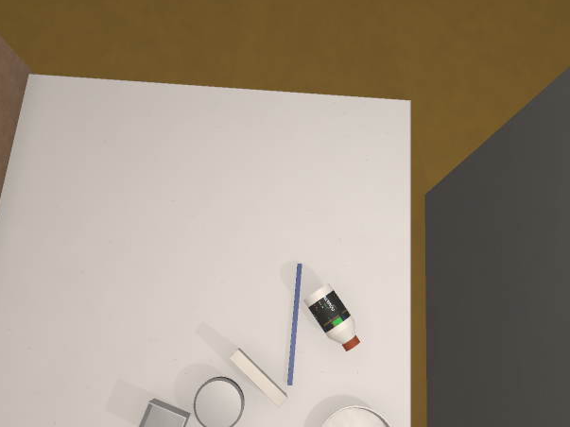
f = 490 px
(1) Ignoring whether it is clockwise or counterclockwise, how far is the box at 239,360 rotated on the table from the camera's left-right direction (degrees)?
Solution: 42
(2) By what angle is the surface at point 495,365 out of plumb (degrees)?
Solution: 0
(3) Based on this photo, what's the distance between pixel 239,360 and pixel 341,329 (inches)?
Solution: 7.1
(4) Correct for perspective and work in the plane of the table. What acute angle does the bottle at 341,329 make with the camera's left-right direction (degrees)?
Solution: 56
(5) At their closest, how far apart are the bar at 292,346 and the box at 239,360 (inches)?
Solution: 0.5
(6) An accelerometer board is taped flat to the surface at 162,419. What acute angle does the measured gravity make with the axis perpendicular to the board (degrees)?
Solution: 0
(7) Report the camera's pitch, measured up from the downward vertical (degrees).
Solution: 14
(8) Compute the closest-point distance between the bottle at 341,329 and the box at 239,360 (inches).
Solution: 4.7
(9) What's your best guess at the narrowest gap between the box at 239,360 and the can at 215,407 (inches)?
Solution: 1.0
